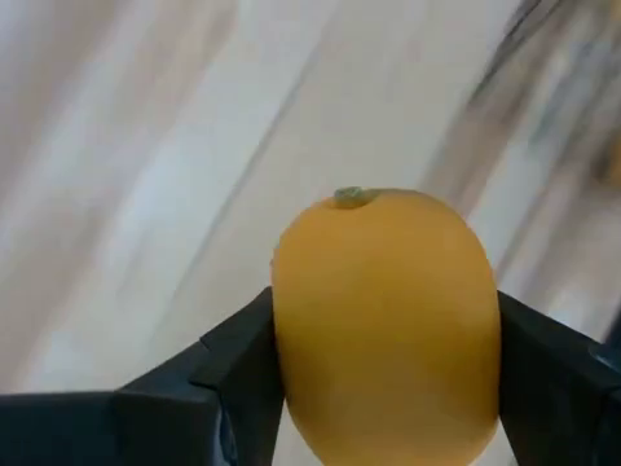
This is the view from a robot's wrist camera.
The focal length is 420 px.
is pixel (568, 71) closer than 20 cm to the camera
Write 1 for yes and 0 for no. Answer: 0
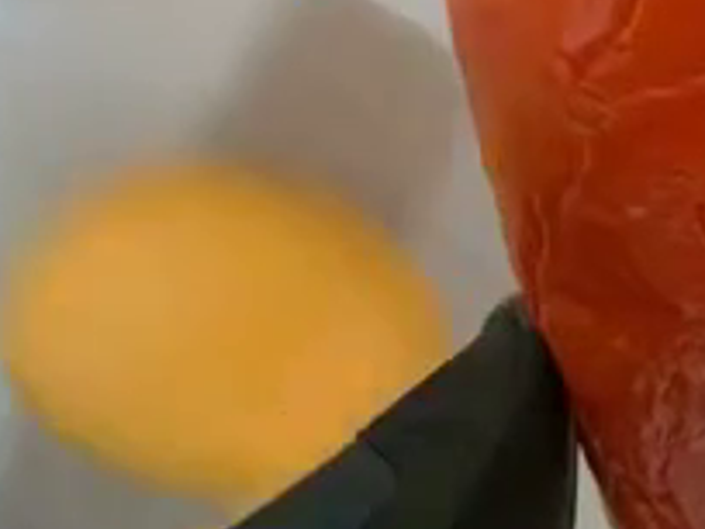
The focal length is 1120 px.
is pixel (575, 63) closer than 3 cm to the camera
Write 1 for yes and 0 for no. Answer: 0
